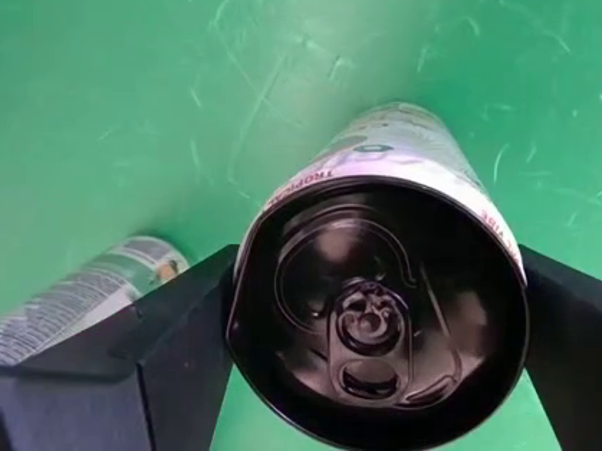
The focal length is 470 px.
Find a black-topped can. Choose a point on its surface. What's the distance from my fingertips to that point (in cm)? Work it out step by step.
Where the fingertips would meet: at (387, 273), depth ≈ 10.9 cm
Black-topped can: at (378, 319), depth ≈ 8.7 cm
Ahead = object depth − fingertip depth = 8.7 − 10.9 = -2.2 cm
Right of the fingertips ≈ -0.4 cm
Down from the fingertips ≈ 0.5 cm
Distance = √(ahead² + right² + down²) = √((-2.2)² + (-0.4)² + 0.5²) = 2.3 cm
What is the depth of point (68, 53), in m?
0.242
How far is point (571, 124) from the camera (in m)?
0.215
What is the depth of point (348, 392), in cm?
9.0
